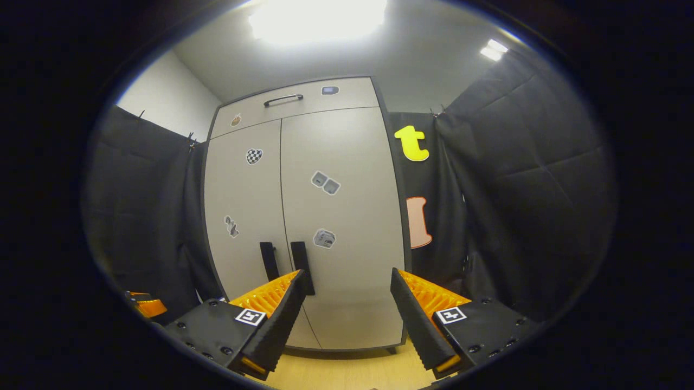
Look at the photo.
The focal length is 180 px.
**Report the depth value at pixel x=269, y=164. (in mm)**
Approx. 366 mm.

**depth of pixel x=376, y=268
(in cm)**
Approx. 33.7 cm.

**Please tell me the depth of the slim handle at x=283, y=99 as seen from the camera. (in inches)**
Approx. 15.3 in.

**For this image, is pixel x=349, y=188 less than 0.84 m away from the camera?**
Yes.

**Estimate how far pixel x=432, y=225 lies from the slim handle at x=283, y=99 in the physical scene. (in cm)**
Approx. 111.2 cm.

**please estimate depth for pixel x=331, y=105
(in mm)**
Approx. 379 mm.

